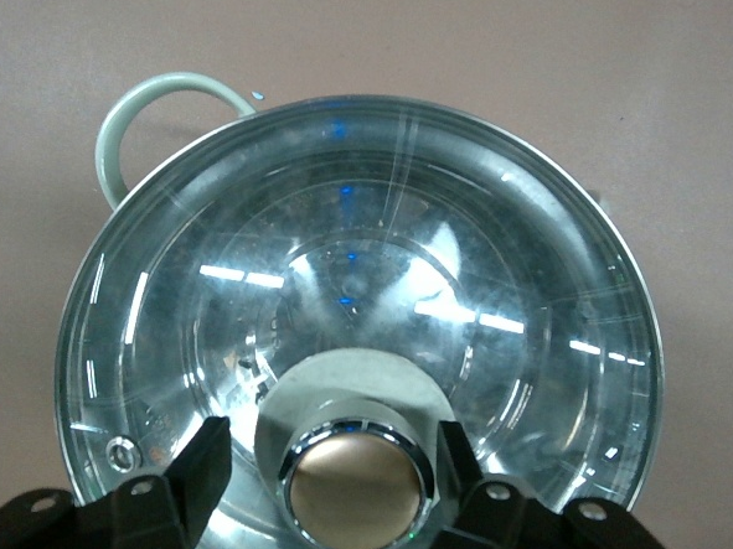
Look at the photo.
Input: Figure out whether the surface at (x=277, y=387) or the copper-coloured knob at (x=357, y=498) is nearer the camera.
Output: The copper-coloured knob at (x=357, y=498)
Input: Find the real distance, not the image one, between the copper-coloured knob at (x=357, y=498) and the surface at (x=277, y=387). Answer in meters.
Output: 0.042 m
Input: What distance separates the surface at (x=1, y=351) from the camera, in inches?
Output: 12.8 in
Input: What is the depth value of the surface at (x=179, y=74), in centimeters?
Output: 18.2 cm
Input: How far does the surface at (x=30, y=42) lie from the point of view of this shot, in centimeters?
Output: 29.8 cm
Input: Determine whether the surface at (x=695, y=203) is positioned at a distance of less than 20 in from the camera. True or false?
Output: True
